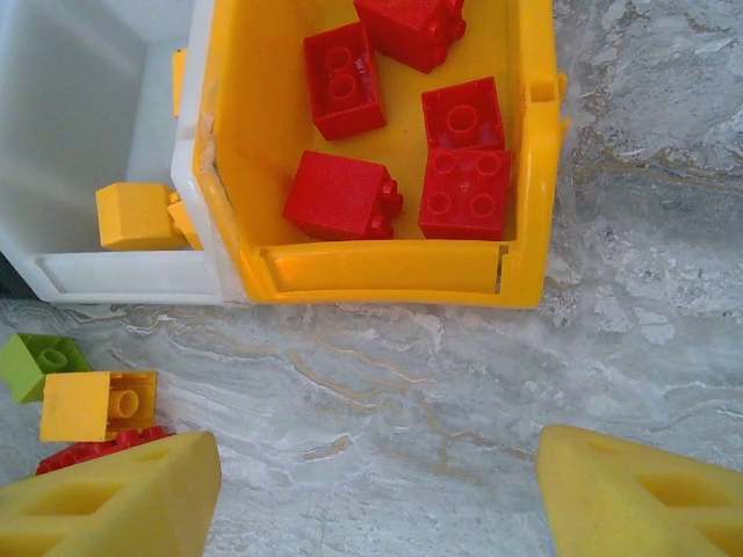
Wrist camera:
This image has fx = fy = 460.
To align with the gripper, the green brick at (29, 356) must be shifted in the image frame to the right.
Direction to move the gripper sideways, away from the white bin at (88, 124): right.
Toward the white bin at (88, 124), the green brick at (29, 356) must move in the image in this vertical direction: up.
